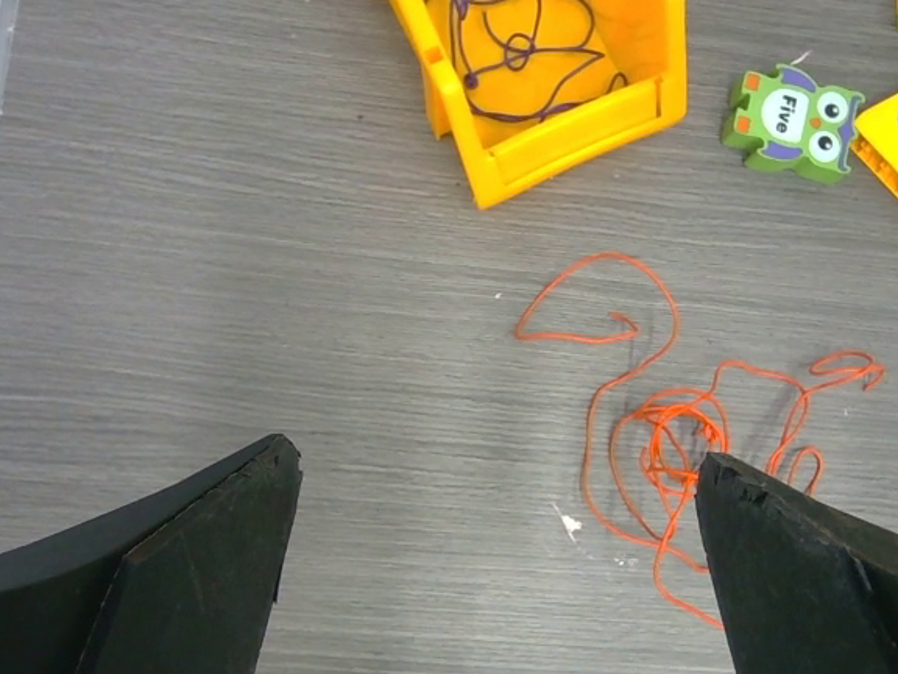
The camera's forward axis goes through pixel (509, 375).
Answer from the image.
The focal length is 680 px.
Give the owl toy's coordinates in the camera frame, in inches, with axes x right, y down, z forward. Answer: [6.1, -5.6, 14.3]
